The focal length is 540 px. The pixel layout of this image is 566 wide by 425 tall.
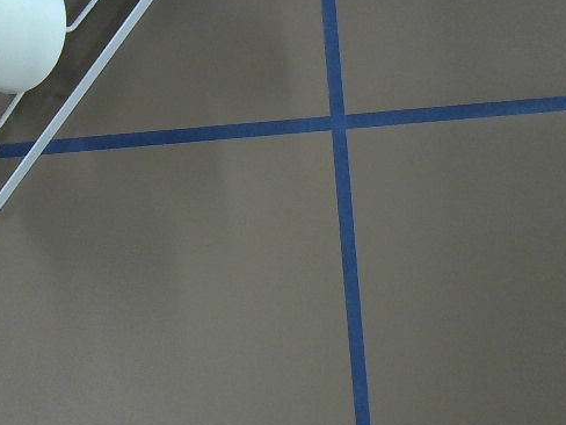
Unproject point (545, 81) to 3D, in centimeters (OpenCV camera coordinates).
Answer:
(17.8, -8.9, 36.8)

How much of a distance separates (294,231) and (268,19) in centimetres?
14.8

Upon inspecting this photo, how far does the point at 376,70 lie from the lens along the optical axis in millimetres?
369

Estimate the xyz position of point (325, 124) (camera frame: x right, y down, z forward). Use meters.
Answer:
(0.029, -0.060, 0.370)

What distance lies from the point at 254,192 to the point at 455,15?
0.182 meters

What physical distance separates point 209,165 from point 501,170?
0.652 ft

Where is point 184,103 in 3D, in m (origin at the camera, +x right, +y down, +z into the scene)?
(-0.068, -0.075, 0.370)

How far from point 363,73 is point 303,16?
0.057 metres

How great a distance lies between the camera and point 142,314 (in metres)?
0.373

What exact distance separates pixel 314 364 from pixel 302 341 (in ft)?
0.056

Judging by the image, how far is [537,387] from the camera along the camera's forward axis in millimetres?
372

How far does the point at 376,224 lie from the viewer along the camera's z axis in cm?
37.1

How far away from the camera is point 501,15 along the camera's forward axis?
0.367m

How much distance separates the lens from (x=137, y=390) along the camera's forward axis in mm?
374

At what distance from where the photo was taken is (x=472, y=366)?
37.2 centimetres

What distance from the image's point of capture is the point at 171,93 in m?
0.370

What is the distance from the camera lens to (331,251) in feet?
1.219

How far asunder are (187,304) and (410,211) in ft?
0.542
